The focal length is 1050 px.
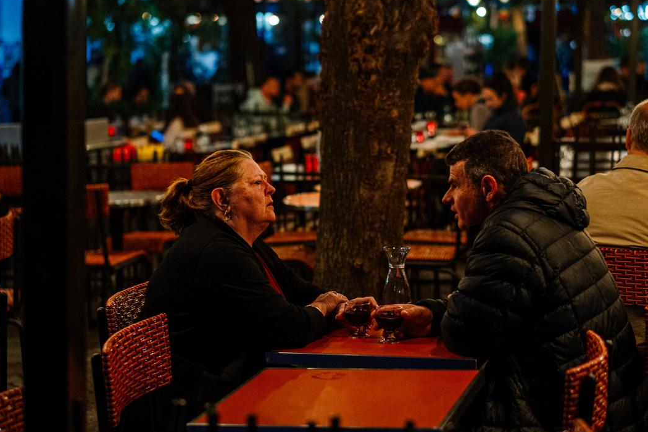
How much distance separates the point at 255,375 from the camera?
3.38 m

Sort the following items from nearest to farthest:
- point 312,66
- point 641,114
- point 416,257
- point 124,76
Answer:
point 641,114, point 416,257, point 124,76, point 312,66

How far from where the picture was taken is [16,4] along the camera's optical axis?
60.0 feet

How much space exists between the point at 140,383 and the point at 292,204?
169 inches

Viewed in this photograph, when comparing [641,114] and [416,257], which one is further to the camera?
[416,257]

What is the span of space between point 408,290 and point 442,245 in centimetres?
392

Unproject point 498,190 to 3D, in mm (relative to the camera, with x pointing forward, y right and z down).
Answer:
(3425, 574, -84)

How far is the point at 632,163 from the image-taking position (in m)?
4.48

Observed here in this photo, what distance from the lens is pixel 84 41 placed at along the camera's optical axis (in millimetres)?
2176

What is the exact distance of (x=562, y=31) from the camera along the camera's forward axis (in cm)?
2965

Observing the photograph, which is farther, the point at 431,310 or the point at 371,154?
the point at 371,154

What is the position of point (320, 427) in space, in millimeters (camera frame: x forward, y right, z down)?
(2693, -9, 541)

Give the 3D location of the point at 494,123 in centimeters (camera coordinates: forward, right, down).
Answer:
(1005, 165, -90)

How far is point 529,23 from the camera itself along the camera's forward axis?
3359cm

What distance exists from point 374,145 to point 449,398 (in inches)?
97.2

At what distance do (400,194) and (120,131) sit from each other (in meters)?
11.6

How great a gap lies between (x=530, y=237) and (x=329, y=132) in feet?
7.33

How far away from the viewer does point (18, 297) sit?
6.22 meters

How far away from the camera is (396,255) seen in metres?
3.56

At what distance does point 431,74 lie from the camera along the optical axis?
1824 cm

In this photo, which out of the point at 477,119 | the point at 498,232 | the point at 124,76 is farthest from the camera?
the point at 124,76

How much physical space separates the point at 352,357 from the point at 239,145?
9.35 metres

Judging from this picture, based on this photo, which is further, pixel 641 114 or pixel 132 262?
pixel 132 262
